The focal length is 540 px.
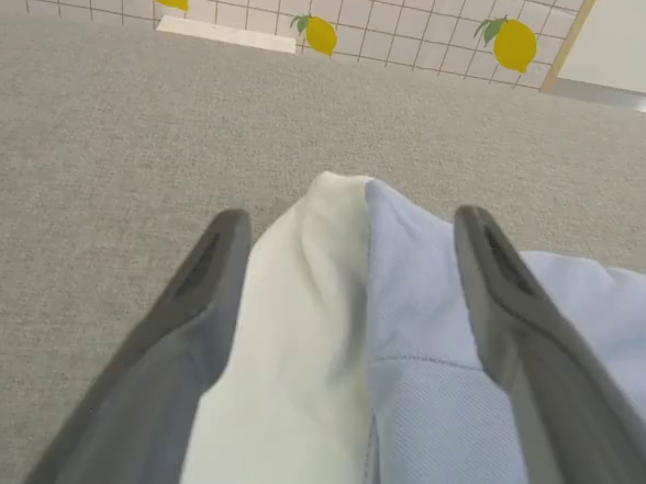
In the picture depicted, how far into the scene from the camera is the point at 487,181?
30.3cm

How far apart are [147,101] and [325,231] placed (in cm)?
14.8

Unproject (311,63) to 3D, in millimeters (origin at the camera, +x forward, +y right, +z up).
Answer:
(392, -9, 135)

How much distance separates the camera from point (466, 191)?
29.3 cm

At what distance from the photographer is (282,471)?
177 mm

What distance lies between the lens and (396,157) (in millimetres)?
305

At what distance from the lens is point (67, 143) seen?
26.7 cm

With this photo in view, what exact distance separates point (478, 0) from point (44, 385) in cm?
86.8

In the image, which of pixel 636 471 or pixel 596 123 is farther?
pixel 596 123

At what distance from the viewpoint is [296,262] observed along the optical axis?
23.2 cm

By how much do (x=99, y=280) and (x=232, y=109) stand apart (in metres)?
0.141

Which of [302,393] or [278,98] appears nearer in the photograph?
[302,393]

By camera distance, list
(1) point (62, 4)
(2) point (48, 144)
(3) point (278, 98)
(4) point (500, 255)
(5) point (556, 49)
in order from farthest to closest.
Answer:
(5) point (556, 49) > (1) point (62, 4) > (3) point (278, 98) > (2) point (48, 144) > (4) point (500, 255)

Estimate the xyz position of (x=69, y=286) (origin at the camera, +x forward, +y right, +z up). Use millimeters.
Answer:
(209, -98, -17)

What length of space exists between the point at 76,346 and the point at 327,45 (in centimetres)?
79.1

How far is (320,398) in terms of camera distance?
19.6cm

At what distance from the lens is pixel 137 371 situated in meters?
0.075

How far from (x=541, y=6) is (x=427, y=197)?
74.0 centimetres

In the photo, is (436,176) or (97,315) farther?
(436,176)

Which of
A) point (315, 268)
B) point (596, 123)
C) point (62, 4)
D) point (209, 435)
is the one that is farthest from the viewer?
point (62, 4)

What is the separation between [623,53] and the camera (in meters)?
1.100

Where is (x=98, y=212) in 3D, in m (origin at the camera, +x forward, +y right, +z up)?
(0.238, -0.100, 0.014)

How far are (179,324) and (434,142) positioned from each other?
0.270 metres
